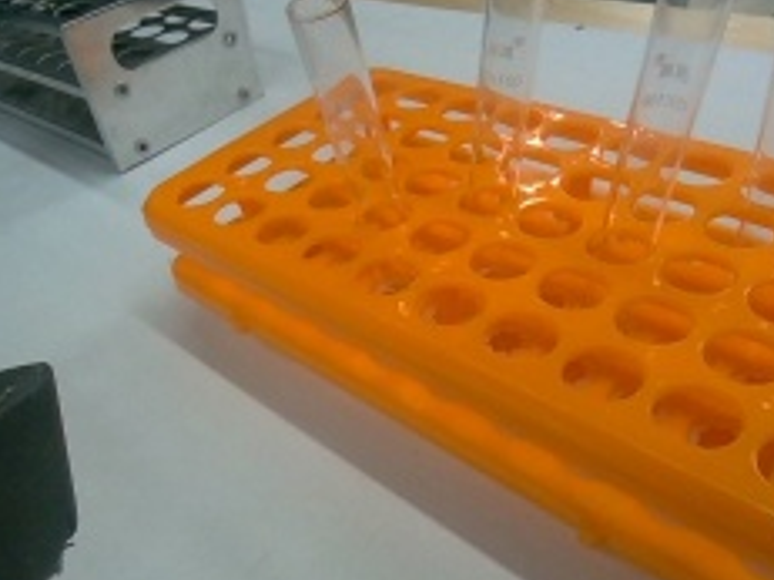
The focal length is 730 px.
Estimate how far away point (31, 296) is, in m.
0.311
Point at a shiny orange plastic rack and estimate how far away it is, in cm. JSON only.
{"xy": [598, 370], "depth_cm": 17.3}
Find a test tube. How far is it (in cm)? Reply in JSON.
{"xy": [638, 199], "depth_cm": 19.2}
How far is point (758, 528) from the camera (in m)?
0.135
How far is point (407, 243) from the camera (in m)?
0.212
